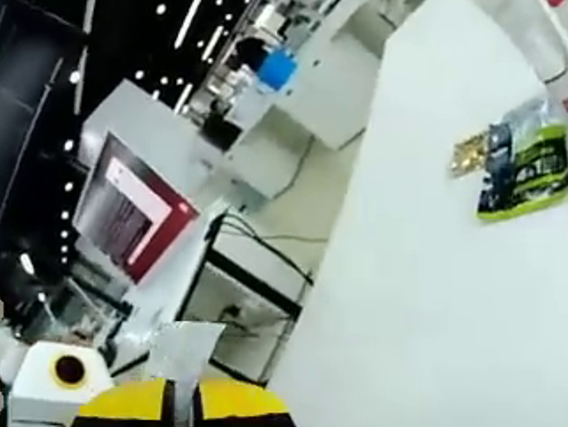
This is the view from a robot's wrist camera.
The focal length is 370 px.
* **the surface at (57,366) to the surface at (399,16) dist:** 14.5 feet
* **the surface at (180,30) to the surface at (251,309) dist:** 14.1 feet
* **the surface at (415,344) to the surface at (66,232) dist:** 16.4 feet
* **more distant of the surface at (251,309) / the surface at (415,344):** the surface at (251,309)
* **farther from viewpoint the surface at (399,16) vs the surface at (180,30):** the surface at (180,30)
